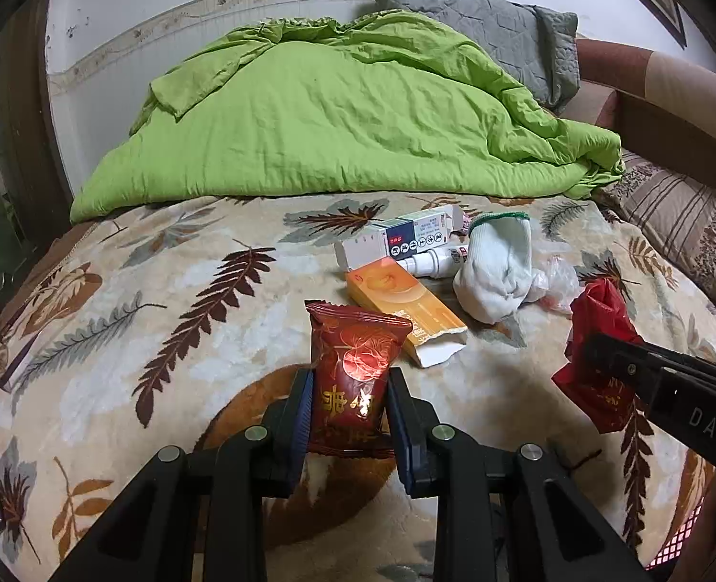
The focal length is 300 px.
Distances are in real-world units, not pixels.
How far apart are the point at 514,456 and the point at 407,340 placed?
12.5 cm

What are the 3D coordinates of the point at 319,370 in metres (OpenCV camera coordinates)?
(-0.015, 0.031, 0.112)

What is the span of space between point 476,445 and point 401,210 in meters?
0.368

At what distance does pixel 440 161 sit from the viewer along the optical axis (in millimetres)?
475

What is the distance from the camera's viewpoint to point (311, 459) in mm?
145

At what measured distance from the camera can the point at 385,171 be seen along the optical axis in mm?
452

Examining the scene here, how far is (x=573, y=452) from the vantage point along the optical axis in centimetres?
13.3

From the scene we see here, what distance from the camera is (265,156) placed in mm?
439

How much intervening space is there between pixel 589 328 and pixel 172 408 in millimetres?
263

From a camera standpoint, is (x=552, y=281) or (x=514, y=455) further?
(x=552, y=281)

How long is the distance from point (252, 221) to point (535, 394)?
1.265ft

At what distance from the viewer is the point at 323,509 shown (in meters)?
0.121

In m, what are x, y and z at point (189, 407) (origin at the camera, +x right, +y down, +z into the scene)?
(-0.115, 0.078, 0.165)

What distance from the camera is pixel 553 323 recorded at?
22.6 cm

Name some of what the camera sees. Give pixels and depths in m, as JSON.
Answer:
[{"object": "red snack packet", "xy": [354, 364], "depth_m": 0.111}, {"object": "leaf-print blanket", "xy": [160, 278], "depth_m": 0.268}, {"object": "orange carton", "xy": [407, 307], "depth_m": 0.214}]

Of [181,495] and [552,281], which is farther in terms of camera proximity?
[552,281]

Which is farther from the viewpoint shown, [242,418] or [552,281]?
[552,281]

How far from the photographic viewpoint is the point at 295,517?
11.6 cm
